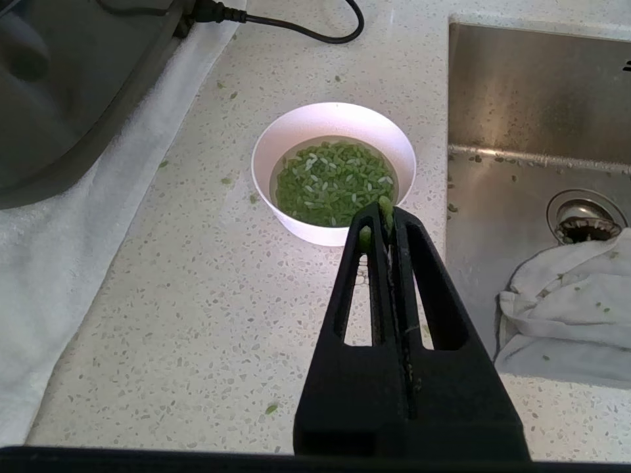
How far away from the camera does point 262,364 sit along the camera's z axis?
11.83 inches

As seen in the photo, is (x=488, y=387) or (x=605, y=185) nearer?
(x=488, y=387)

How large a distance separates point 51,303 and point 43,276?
0.91 inches

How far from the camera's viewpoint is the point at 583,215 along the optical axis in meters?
0.545

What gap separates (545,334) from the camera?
46.6 cm

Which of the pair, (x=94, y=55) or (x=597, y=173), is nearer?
(x=94, y=55)

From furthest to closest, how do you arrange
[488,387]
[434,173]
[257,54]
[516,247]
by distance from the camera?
[516,247], [257,54], [434,173], [488,387]

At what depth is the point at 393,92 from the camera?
399mm

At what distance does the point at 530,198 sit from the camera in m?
0.560

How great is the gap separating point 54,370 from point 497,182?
1.775 feet

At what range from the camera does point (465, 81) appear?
50.6cm

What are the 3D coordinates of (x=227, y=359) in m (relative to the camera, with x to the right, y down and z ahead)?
(-0.062, 0.087, 0.305)

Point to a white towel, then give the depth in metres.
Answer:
(2, 276), 0.338 metres

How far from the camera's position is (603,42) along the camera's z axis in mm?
438

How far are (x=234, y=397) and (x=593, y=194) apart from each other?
0.545 meters

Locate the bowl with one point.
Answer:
[333,119]

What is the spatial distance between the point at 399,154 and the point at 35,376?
1.000 feet

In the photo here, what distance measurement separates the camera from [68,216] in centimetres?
35.2

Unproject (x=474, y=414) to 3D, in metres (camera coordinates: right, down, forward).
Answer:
(0.025, 0.028, 0.064)
